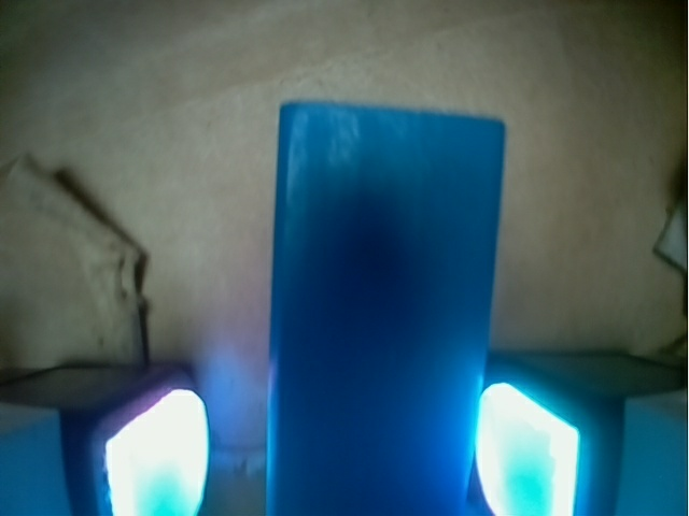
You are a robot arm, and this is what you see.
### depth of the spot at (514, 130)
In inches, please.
2.8

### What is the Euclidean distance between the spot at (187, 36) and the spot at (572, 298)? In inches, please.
3.9

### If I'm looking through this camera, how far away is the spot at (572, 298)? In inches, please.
2.9

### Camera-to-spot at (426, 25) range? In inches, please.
2.8

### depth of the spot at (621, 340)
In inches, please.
2.9

